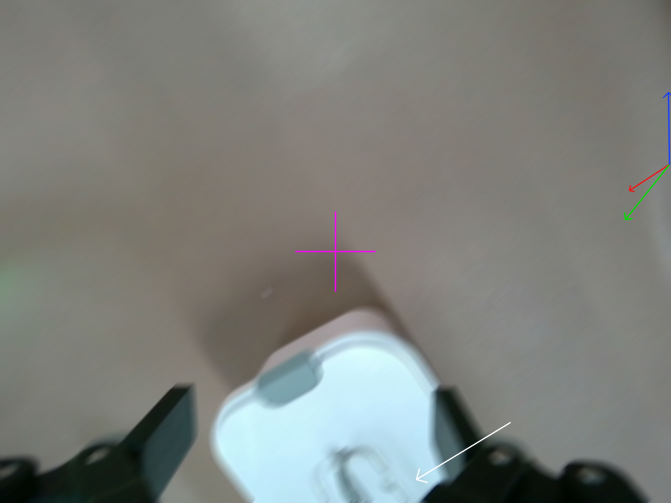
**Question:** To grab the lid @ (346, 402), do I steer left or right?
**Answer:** Right.

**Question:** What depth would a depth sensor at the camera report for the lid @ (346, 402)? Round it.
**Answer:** 40 cm.

